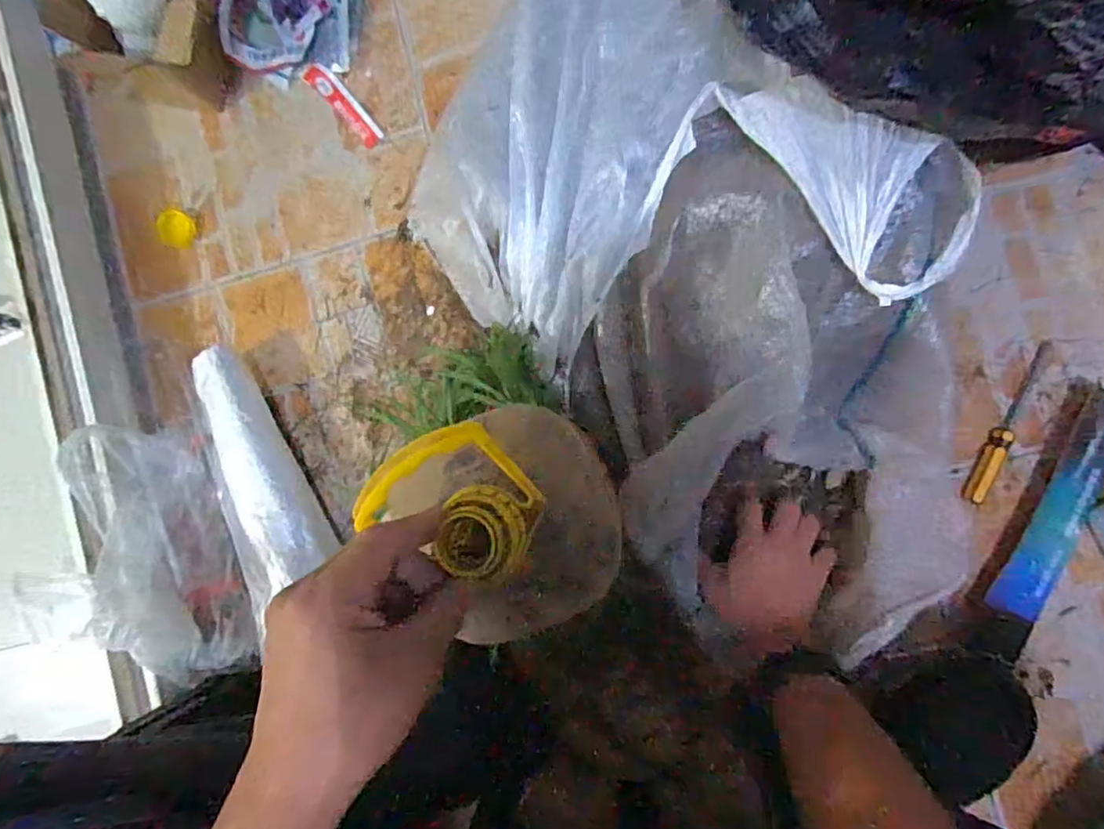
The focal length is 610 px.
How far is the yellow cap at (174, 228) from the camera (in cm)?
71.9
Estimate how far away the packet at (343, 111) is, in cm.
67.8
